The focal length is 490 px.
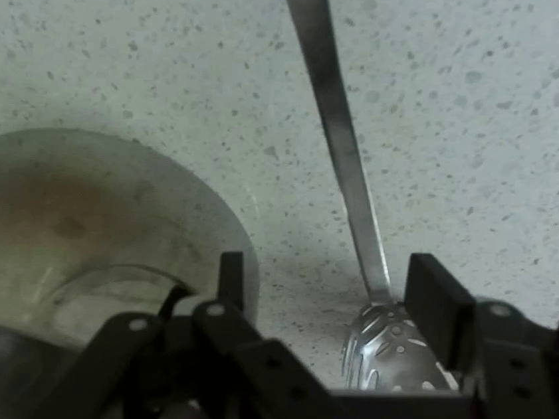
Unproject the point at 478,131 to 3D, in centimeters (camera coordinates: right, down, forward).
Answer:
(7.5, -3.0, 19.3)

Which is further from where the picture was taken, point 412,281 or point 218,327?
point 412,281

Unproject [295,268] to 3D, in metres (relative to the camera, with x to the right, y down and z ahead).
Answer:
(0.008, 0.030, 0.251)

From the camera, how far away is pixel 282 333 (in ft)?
0.95

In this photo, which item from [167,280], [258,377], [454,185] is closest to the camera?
[258,377]

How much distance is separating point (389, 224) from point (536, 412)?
0.15m

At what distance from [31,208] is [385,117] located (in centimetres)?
13.1

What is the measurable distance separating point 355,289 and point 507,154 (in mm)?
100

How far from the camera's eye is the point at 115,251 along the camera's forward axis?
0.15 metres

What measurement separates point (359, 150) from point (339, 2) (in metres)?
0.06

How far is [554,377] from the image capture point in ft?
0.39

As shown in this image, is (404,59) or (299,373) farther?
(404,59)

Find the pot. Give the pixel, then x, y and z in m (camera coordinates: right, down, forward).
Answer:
(73, 192), at (-0.070, -0.006, 0.160)

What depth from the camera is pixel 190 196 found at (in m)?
0.20

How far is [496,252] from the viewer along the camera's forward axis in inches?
9.29

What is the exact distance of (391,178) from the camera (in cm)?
21.0

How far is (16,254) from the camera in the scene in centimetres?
13.7

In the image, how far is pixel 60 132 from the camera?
0.19 metres

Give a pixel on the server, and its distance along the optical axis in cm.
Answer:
(351, 169), 20.7 cm
